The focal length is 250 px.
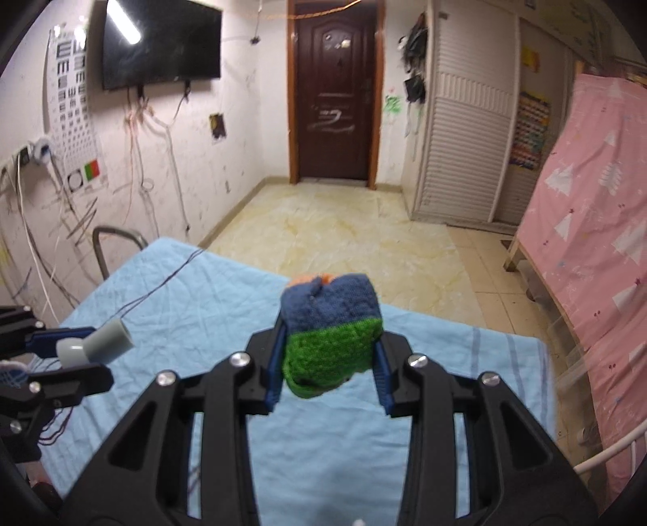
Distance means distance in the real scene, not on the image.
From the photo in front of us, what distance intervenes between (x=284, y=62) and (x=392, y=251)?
2.000 m

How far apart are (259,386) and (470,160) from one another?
2.036 m

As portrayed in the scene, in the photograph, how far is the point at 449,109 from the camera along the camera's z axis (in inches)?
55.17

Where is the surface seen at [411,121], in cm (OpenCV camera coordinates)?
(71.4, -115.2, 184.0)

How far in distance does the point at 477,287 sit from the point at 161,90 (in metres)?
2.131

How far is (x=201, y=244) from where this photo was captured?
154.1 centimetres

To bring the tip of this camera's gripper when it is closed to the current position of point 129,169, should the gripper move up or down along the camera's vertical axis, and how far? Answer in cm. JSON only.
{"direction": "up", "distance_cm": 43.0}

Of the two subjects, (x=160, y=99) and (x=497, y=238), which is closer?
(x=160, y=99)

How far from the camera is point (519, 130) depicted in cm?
136.6

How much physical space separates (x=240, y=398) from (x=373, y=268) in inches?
57.09

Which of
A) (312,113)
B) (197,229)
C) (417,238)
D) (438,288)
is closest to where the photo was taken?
(438,288)

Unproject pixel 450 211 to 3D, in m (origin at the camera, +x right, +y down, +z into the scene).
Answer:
(1.014, -0.369, 1.873)

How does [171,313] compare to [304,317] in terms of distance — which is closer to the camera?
[304,317]

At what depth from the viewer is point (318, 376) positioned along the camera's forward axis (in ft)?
0.275

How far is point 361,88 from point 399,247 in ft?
5.220

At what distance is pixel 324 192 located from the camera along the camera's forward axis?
2.386 meters

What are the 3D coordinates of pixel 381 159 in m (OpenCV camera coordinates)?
(0.531, -0.955, 2.310)

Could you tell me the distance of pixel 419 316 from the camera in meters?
0.239

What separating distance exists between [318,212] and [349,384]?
1.915 m

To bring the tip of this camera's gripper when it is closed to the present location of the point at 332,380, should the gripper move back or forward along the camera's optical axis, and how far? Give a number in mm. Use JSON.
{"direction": "back", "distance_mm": 43}

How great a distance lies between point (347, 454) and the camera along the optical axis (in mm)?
137

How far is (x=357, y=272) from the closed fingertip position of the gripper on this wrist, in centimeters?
134.0

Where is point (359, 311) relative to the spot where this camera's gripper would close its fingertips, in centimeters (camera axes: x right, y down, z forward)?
(1.0, -1.6, -3.9)

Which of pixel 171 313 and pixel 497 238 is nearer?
pixel 171 313

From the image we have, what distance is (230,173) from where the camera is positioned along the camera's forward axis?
6.008ft

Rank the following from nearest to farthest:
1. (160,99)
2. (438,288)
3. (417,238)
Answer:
(160,99), (438,288), (417,238)

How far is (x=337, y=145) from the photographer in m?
2.342
